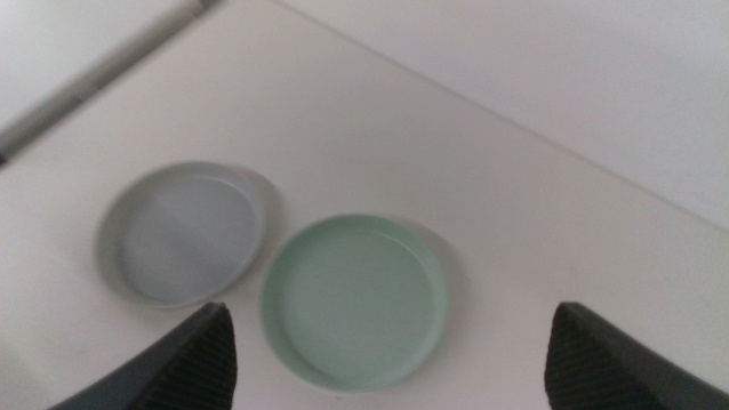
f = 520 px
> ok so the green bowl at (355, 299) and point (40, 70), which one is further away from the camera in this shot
point (40, 70)
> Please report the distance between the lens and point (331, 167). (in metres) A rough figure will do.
0.62
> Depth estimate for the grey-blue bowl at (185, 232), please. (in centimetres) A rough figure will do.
58
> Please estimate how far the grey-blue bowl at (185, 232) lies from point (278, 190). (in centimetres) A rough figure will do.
11
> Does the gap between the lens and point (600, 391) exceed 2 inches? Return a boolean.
true
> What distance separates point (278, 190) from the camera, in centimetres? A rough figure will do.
61
